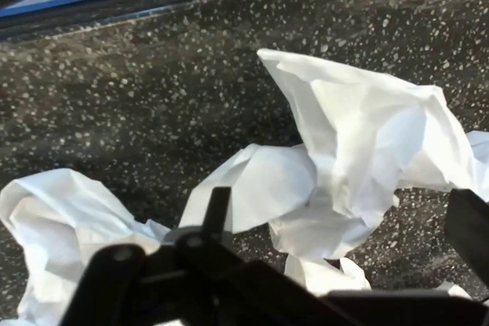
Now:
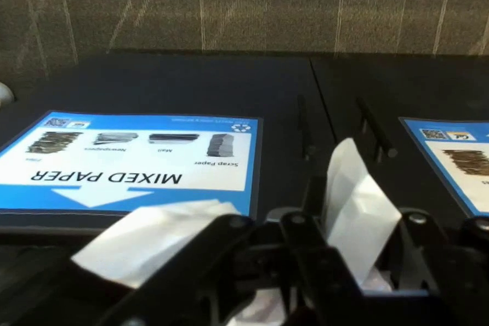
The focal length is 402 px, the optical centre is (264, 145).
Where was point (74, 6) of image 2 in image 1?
out of view
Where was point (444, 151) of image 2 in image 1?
out of view
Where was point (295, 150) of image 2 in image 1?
out of view
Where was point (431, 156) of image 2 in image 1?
out of view
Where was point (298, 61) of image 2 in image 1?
out of view
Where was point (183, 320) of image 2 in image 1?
on the gripper
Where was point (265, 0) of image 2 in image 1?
out of view
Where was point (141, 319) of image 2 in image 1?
on the gripper
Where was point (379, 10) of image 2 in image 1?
out of view
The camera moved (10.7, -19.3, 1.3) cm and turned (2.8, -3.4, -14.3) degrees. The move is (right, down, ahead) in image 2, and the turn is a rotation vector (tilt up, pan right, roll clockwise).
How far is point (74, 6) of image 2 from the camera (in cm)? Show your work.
Match in image 1: out of view, so can't triangulate
Depth ~ 87.3 cm
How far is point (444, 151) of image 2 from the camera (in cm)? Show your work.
Match in image 1: out of view, so can't triangulate
Depth ~ 45.9 cm
